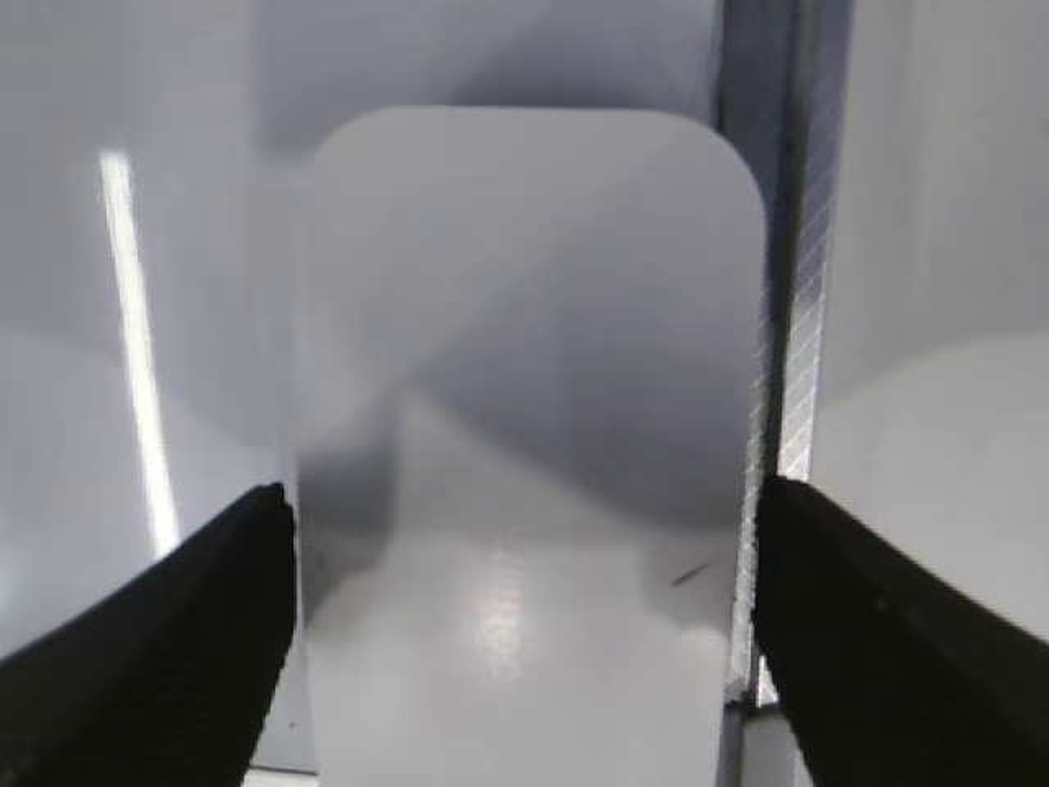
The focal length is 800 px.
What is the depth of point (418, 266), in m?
0.107
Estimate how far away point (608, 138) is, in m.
0.102
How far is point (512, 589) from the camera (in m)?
0.112
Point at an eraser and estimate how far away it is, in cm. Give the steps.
Pixel: (535, 376)
Endpoints: (300, 445), (751, 453)
Size in pixels = √((751 − 300)² + (453 − 445)²) = 451 px
Actual size ≈ 6.1 cm
Depth = focal length × actual size ÷ size in pixels = 800 × 6.1 ÷ 451 = 10.8 cm
